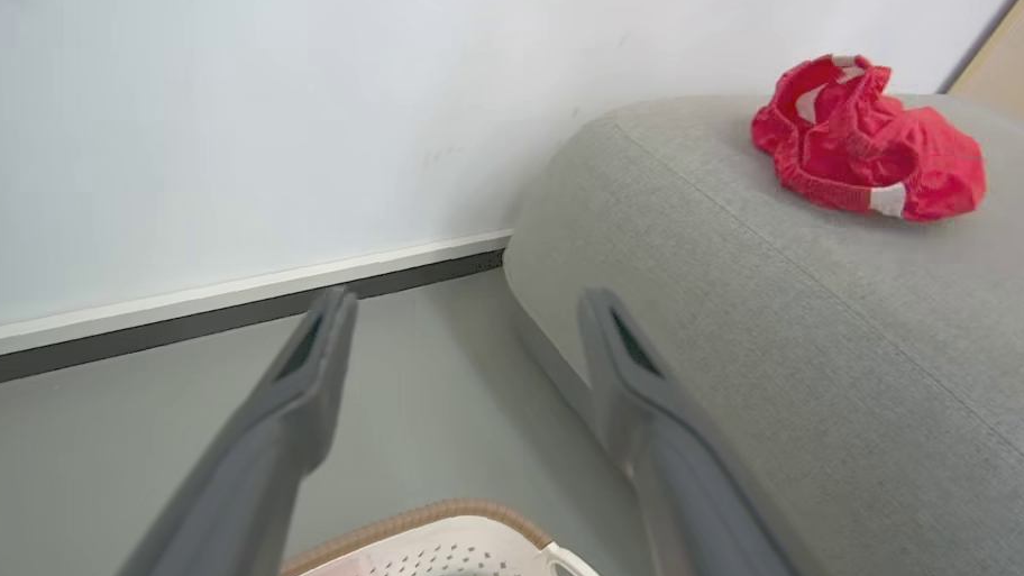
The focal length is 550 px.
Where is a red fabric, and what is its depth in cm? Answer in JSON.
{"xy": [872, 143], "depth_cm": 39.9}
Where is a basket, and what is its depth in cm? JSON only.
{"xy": [458, 538], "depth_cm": 39.9}
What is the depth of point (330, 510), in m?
0.51
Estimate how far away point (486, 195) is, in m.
0.73
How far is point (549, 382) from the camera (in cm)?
68.7
